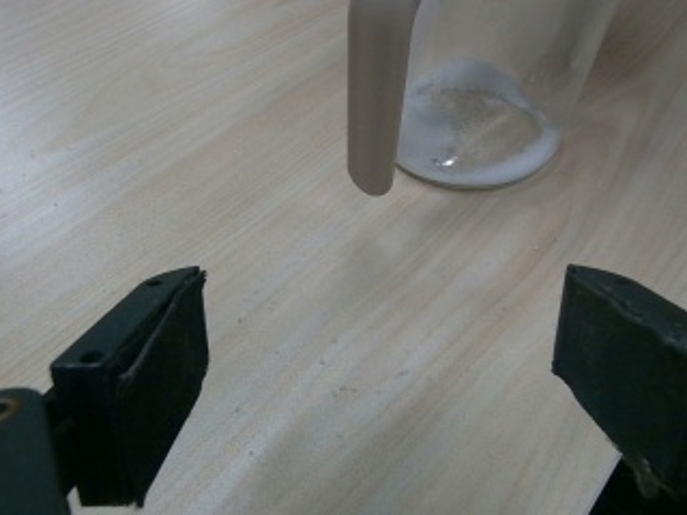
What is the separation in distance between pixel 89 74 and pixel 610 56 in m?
0.267

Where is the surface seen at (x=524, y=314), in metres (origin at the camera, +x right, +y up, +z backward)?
(0.059, -0.019, -0.152)

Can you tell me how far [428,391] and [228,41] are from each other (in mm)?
208

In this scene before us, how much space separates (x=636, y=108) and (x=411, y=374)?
7.01 inches

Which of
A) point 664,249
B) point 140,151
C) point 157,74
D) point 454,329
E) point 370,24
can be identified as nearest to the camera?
point 370,24

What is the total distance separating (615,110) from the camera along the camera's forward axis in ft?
0.714

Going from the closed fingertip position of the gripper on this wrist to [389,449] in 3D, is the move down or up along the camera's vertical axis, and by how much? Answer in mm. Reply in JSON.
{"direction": "down", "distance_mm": 45}

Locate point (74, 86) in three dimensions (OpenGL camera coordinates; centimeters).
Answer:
(-12.8, 8.1, -22.1)

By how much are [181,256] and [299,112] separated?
9.0cm

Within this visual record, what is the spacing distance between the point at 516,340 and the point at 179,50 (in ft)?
0.704

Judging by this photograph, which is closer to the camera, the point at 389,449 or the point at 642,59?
the point at 389,449

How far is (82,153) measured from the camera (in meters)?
0.194

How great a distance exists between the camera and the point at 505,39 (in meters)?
0.163

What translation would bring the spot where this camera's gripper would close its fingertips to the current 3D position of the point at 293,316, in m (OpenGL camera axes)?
(-0.026, -0.011, -0.037)

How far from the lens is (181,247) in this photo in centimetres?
16.6

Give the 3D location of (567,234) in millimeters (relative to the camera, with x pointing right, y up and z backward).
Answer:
(83, 8, -172)

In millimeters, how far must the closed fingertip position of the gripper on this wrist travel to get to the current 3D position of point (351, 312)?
40

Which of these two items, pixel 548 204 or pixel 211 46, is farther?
pixel 211 46

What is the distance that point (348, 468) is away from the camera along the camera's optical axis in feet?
0.404

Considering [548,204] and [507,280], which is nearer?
[507,280]

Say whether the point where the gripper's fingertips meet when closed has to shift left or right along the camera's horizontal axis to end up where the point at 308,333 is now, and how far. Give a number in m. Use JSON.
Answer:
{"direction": "left", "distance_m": 0.021}

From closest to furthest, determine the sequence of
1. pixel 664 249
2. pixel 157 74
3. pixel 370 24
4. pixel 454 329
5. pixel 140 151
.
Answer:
1. pixel 370 24
2. pixel 454 329
3. pixel 664 249
4. pixel 140 151
5. pixel 157 74

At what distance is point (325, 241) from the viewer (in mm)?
169

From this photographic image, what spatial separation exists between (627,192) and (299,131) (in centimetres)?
13.8

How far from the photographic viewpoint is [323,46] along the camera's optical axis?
24.6cm

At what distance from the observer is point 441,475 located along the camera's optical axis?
12.3 centimetres

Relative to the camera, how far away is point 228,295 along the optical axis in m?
0.155
